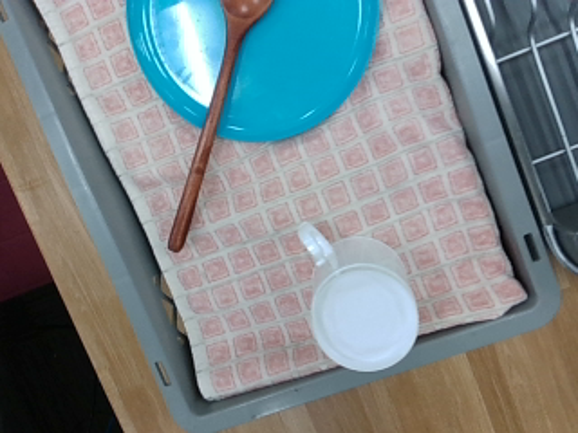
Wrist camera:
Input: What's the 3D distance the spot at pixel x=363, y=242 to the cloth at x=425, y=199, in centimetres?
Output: 5.5
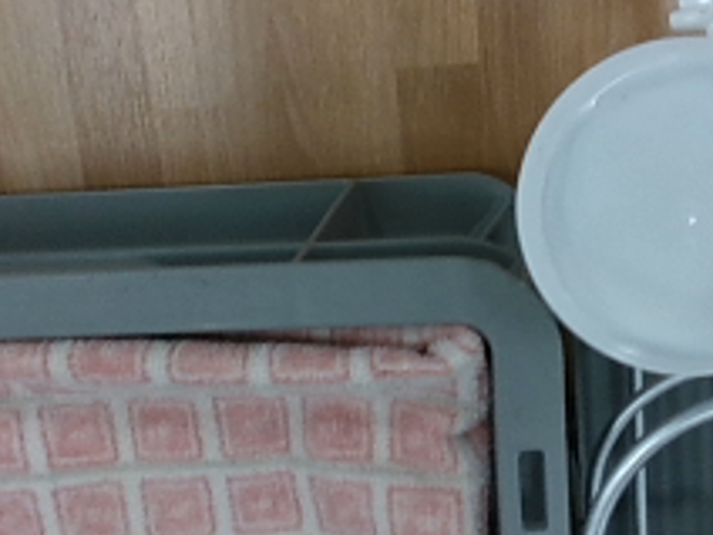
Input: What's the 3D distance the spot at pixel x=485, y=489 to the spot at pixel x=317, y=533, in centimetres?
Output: 4.7
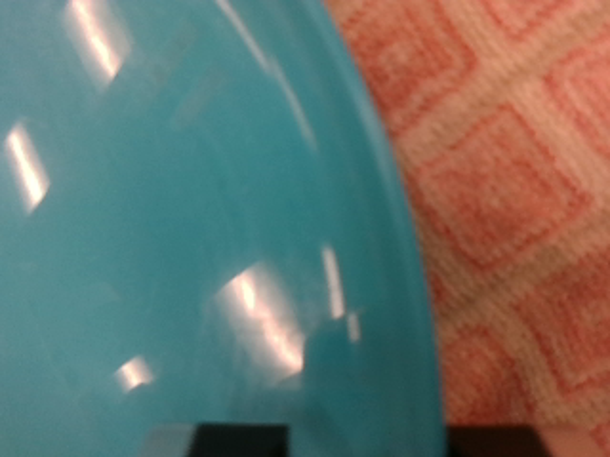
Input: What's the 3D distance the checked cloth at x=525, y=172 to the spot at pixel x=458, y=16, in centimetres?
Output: 2.2
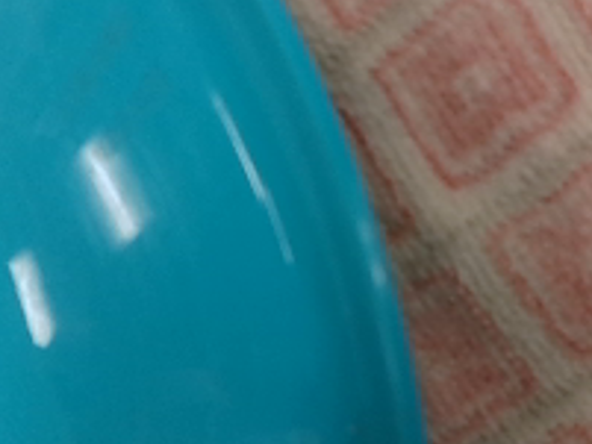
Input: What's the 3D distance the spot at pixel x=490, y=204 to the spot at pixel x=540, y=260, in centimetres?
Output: 0.8
